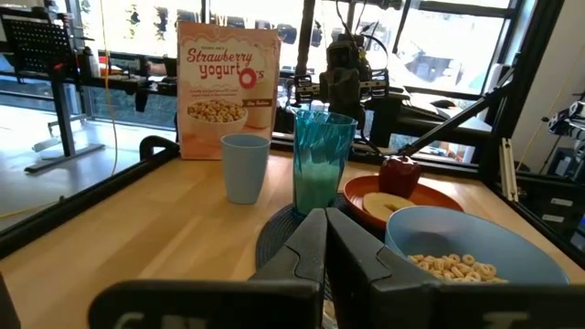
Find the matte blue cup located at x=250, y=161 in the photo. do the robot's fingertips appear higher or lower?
lower
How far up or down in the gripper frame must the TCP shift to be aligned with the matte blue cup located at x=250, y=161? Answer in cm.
down 9.4
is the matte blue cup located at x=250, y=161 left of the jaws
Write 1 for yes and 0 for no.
1
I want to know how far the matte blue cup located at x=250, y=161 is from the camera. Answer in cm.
46.3
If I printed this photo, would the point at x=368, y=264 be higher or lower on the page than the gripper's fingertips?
lower
